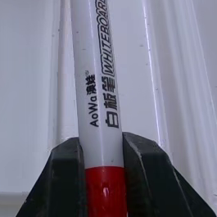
Tell me if the red marker at (94, 72) is nearer to the camera than 200 mm. Answer: yes
Tell me if the surface at (60, 176) is nearer to the camera than 100 mm. Answer: yes
Tell me if the surface at (49, 117) is nearer to the camera than 90 mm. Answer: no
Tell me if the surface at (14, 59) is nearer to the camera than 200 mm. Answer: yes
